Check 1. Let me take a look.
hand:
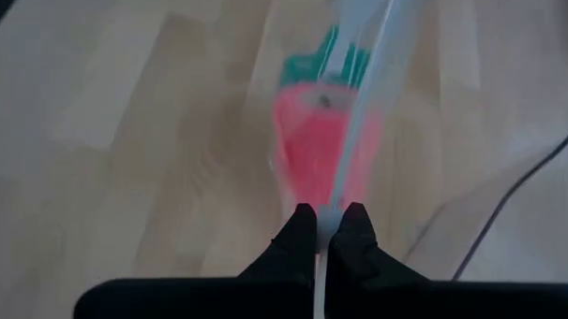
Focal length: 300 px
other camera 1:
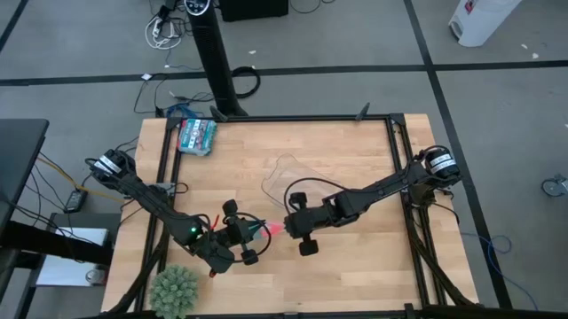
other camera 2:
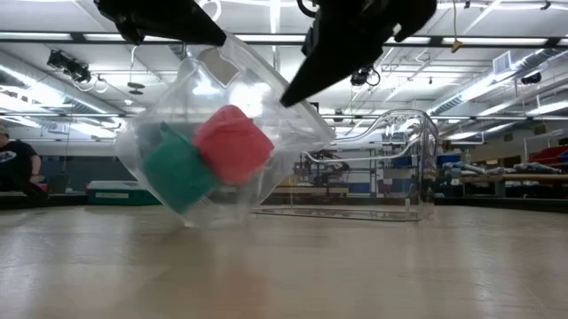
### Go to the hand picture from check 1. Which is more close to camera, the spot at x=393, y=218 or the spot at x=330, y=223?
spot at x=330, y=223

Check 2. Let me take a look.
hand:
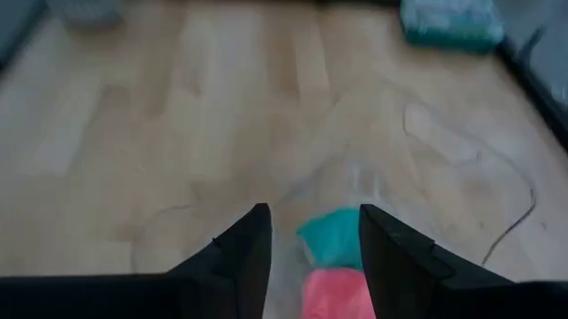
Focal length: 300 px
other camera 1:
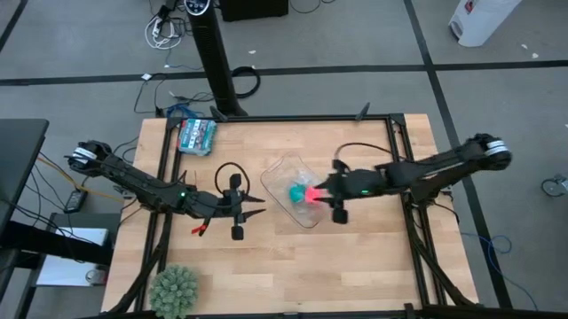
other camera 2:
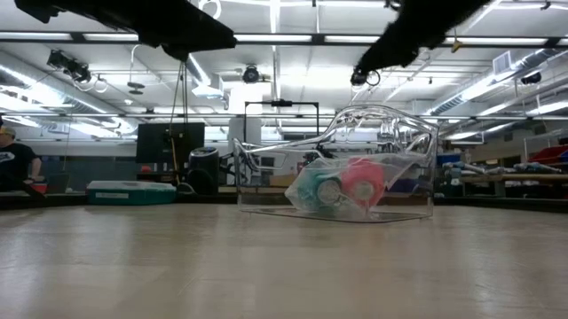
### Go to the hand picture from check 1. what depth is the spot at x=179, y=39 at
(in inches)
10.5

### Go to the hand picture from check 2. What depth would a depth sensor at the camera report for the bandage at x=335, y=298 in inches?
8.2

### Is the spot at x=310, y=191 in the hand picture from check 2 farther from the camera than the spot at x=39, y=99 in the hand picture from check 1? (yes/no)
yes

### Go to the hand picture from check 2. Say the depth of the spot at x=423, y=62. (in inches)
18.8

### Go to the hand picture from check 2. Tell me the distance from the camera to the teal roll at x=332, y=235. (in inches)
9.4

